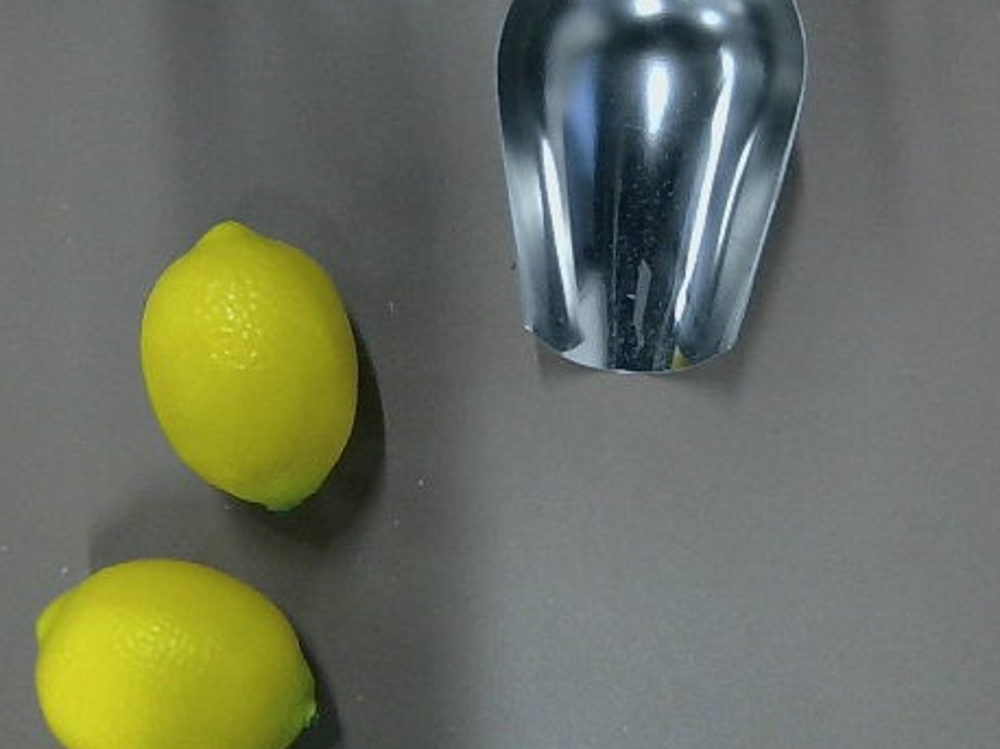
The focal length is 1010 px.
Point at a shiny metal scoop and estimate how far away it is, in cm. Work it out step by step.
Position in the image: (651, 51)
Opposite edges: (498, 82), (802, 82)
Size in the image = 802 - 498 = 304 px
Physical size: about 9.7 cm
Depth = focal length * physical size / size in the image = 1010 * 9.7 / 304 = 32.2 cm
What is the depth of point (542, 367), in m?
0.36
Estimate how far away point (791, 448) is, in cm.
35.7
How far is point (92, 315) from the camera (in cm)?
37.2
